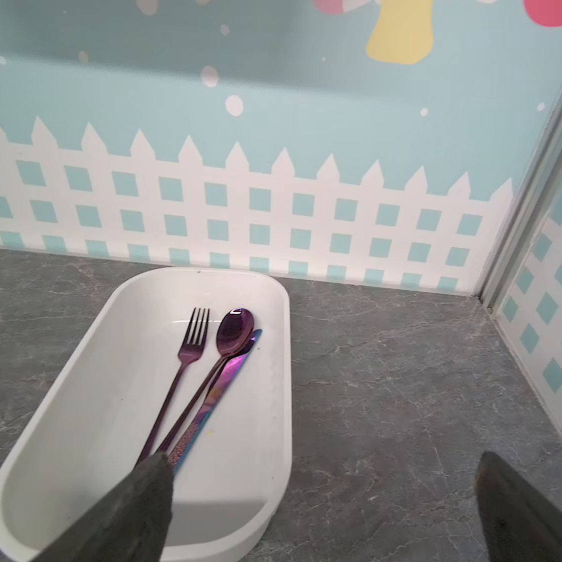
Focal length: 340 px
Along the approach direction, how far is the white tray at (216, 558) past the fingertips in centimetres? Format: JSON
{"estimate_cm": 4.3}
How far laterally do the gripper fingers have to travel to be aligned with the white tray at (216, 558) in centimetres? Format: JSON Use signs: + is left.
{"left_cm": 5.8}
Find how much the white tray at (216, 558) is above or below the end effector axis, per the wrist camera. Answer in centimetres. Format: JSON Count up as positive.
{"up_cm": -12.4}
